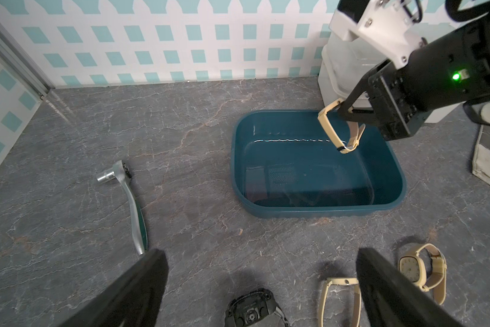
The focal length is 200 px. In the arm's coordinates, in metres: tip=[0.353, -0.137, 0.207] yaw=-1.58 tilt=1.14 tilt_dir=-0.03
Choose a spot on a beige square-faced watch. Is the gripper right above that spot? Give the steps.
Beige square-faced watch: at (344, 148)
Where the gripper would land: (252, 293)
Gap right in the picture ≈ 0.124 m
Gap up in the picture ≈ 0.150 m
Picture right, in the arm's axes = (cos(yaw), sin(yaw)) = (cos(-1.58), sin(-1.58)) = (-0.009, -1.000)
Picture up, in the arm's axes = (-sin(yaw), cos(yaw)) = (1.000, -0.009)
Move = gap right * picture right + gap up * picture up = 0.124 * (-0.009, -1.000) + 0.150 * (1.000, -0.009) = (0.149, -0.125) m
Goal = tip + move = (0.353, -0.137) + (0.149, -0.125) = (0.502, -0.262) m
Distance to move = sqrt(0.149^2 + (-0.125)^2) = 0.194 m
Lined up (within 0.02 m)? 0.194 >= 0.02, so no
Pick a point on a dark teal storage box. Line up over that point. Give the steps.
Dark teal storage box: at (295, 178)
Where the gripper would land: (252, 293)
Gap right in the picture ≈ 0.071 m
Gap up in the picture ≈ 0.153 m
Picture right, in the arm's axes = (cos(yaw), sin(yaw)) = (cos(-1.58), sin(-1.58)) = (-0.009, -1.000)
Picture up, in the arm's axes = (-sin(yaw), cos(yaw)) = (1.000, -0.009)
Move = gap right * picture right + gap up * picture up = 0.071 * (-0.009, -1.000) + 0.153 * (1.000, -0.009) = (0.152, -0.072) m
Goal = tip + move = (0.353, -0.137) + (0.152, -0.072) = (0.505, -0.209) m
Distance to move = sqrt(0.152^2 + (-0.072)^2) = 0.168 m
Lined up already (within 0.02 m)? 0.168 >= 0.02, so no
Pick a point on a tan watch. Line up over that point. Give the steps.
Tan watch: at (410, 264)
Where the gripper would land: (252, 293)
Gap right in the picture ≈ 0.209 m
Gap up in the picture ≈ 0.030 m
Picture right, in the arm's axes = (cos(yaw), sin(yaw)) = (cos(-1.58), sin(-1.58)) = (-0.009, -1.000)
Picture up, in the arm's axes = (-sin(yaw), cos(yaw)) = (1.000, -0.009)
Move = gap right * picture right + gap up * picture up = 0.209 * (-0.009, -1.000) + 0.030 * (1.000, -0.009) = (0.028, -0.209) m
Goal = tip + move = (0.353, -0.137) + (0.028, -0.209) = (0.381, -0.346) m
Distance to move = sqrt(0.028^2 + (-0.209)^2) = 0.211 m
Lined up already (within 0.02 m)? 0.211 >= 0.02, so no
